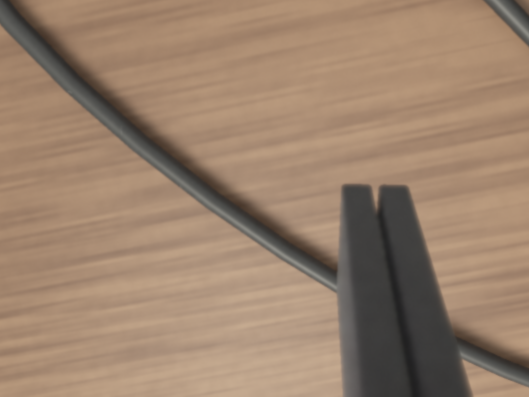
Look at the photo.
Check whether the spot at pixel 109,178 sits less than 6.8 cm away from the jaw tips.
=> No.
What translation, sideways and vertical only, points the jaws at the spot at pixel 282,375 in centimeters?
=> I'd say 1.7 cm to the left and 8.2 cm down.
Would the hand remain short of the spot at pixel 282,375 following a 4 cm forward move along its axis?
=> Yes.
